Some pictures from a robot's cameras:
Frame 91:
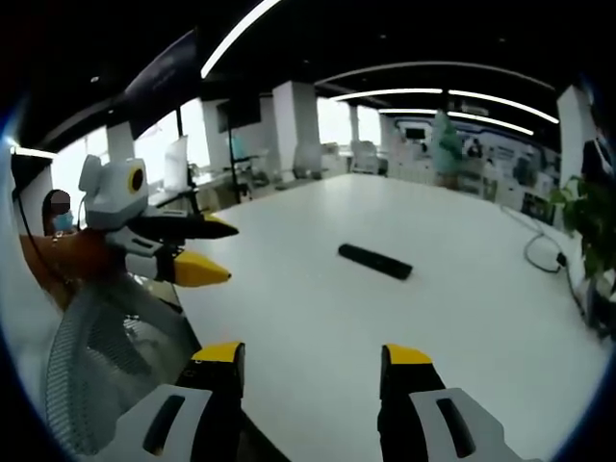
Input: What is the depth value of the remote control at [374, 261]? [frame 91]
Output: The depth is 35.4 cm.
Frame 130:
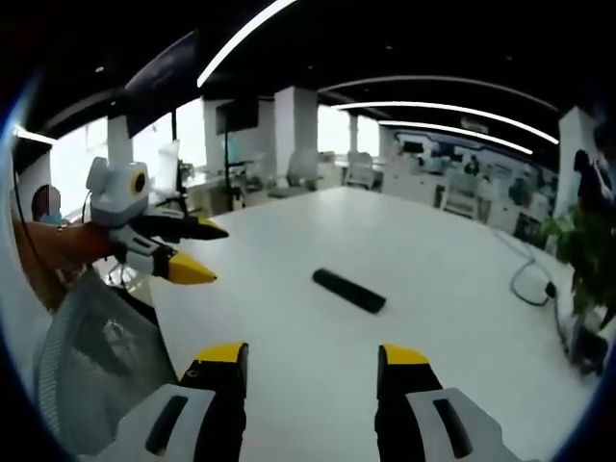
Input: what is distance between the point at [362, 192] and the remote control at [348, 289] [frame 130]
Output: Straight line: 88.9 cm.
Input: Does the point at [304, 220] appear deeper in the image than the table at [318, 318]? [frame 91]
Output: yes
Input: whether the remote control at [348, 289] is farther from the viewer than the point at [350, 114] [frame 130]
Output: no
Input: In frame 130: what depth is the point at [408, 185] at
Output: It's roughly 242.8 cm from the lens.
